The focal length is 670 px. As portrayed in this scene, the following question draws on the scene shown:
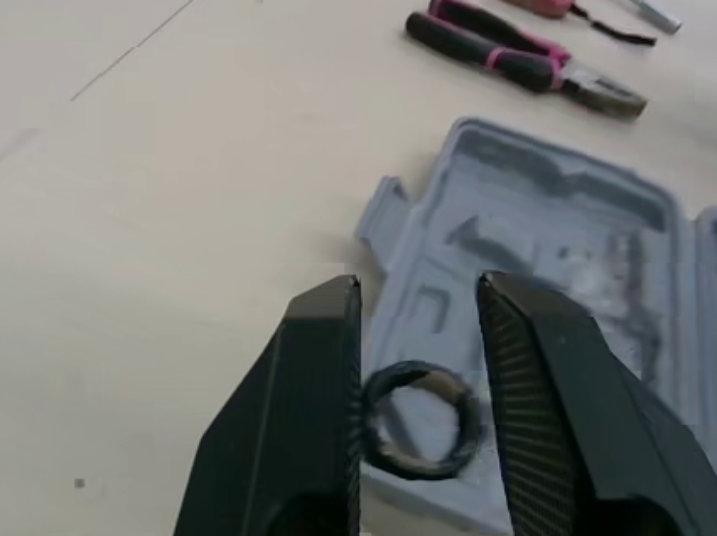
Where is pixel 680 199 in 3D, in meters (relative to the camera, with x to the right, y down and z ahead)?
(0.176, -0.038, 0.361)

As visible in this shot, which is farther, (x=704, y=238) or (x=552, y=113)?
(x=552, y=113)

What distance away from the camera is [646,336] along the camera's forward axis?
279 mm

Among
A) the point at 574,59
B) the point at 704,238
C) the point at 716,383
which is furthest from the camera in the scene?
the point at 574,59

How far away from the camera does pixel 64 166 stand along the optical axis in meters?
0.306

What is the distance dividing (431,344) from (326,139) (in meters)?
0.137

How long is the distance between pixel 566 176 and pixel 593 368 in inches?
11.01

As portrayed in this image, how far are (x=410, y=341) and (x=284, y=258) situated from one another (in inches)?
2.72

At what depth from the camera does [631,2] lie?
51.8 cm

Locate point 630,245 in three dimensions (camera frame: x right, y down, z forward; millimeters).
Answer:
(129, -11, 315)

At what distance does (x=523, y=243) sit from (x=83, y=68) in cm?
24.8

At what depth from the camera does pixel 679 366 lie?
0.878 feet

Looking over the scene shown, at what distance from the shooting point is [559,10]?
47.2 centimetres

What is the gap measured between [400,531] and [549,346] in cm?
16.3

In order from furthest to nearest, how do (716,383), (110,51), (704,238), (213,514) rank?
(110,51), (704,238), (716,383), (213,514)

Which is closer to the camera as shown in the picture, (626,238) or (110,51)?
(626,238)

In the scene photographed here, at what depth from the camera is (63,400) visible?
0.772 ft

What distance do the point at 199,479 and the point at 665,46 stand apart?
0.511 m

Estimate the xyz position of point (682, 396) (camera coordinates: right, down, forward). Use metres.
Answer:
(0.125, 0.050, 0.258)

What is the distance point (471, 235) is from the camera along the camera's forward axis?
293mm

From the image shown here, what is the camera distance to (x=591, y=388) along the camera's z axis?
0.223ft

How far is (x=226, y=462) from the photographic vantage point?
65 mm

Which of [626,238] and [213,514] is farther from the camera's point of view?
[626,238]
